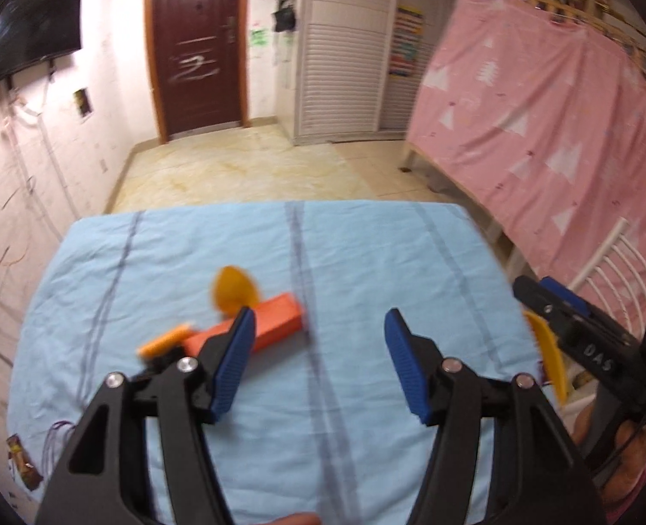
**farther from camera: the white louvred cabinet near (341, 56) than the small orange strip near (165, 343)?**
Yes.

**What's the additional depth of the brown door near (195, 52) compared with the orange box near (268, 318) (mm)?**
About 1356 mm.

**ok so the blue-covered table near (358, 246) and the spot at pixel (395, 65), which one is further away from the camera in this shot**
The spot at pixel (395, 65).

